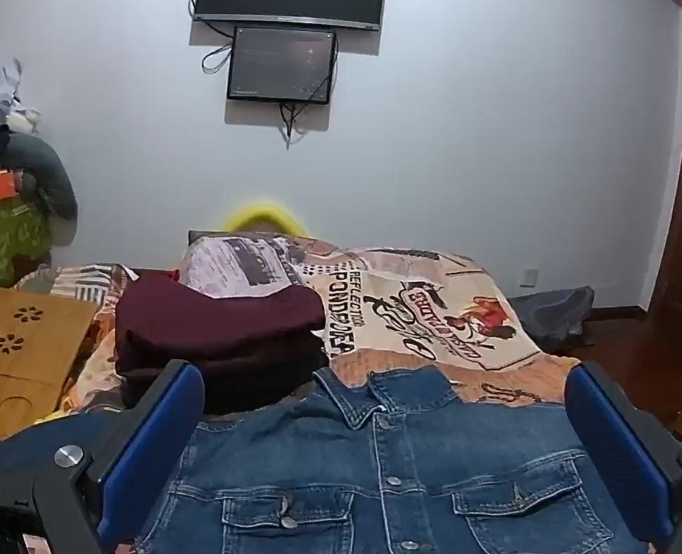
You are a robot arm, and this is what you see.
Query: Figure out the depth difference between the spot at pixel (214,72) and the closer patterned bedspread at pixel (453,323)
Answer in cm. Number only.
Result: 60.0
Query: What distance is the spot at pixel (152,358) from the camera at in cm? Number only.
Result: 46.7
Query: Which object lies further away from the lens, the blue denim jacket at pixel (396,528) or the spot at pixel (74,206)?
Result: spot at pixel (74,206)
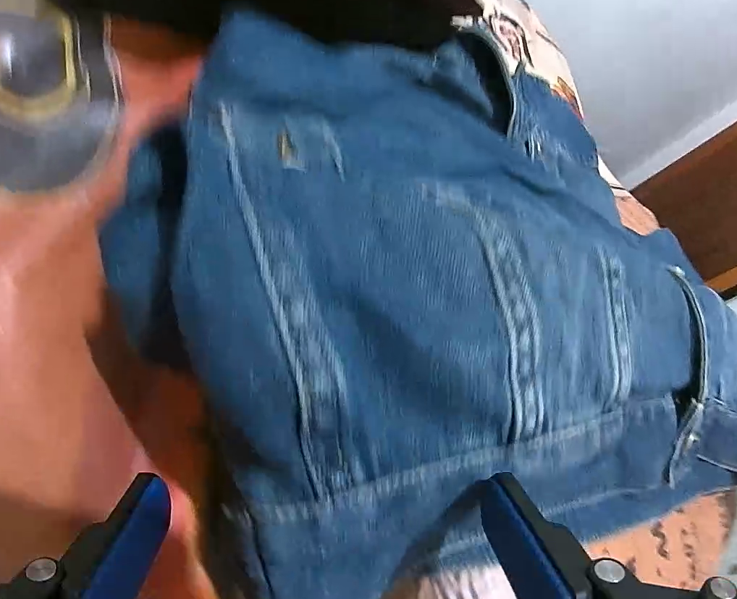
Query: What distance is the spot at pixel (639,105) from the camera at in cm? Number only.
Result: 173.0
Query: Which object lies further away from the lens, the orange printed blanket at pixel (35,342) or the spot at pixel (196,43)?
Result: spot at pixel (196,43)
